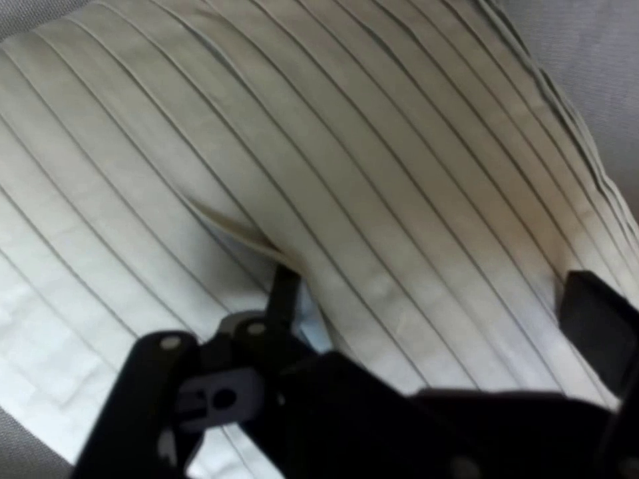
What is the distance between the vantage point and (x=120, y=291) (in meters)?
0.151

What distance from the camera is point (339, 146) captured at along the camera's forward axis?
0.534ft

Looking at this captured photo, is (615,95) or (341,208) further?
(615,95)

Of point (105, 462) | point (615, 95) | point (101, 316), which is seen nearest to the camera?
point (105, 462)

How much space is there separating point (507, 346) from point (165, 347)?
112mm

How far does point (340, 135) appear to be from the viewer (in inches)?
6.43

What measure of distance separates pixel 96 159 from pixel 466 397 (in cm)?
12.7

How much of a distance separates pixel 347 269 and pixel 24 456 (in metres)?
0.205

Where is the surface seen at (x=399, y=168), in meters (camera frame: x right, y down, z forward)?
(0.027, -0.024, 0.165)

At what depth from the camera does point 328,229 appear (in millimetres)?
158

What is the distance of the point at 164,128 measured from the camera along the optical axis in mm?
156

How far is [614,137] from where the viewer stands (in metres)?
0.339

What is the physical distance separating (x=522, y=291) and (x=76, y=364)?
14.8cm

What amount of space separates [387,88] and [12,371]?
15.5 cm

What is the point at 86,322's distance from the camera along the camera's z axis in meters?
0.151

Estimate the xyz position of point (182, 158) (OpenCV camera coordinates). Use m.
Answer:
(-0.043, -0.025, 0.155)

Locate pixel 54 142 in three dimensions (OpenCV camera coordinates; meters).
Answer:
(-0.082, -0.030, 0.154)

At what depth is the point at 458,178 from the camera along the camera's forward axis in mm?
169

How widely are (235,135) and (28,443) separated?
200 millimetres

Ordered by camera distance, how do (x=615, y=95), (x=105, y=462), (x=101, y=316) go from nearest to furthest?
(x=105, y=462), (x=101, y=316), (x=615, y=95)

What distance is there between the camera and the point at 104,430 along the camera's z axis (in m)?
0.084

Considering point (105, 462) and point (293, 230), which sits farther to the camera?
point (293, 230)

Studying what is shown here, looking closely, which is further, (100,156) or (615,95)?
(615,95)
